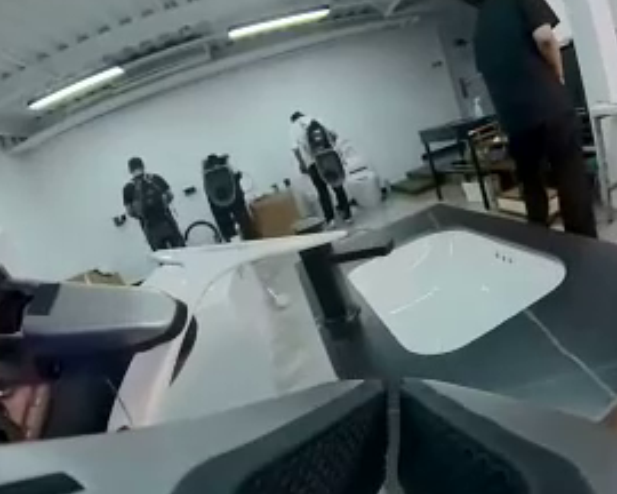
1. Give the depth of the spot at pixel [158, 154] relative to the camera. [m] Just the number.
4.648
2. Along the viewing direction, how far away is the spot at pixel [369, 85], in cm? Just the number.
456.3
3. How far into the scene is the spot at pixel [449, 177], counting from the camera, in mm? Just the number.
3937
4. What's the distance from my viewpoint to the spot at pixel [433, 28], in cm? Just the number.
438.0
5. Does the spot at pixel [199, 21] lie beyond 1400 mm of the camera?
yes
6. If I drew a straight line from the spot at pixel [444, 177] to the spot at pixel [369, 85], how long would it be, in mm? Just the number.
1758
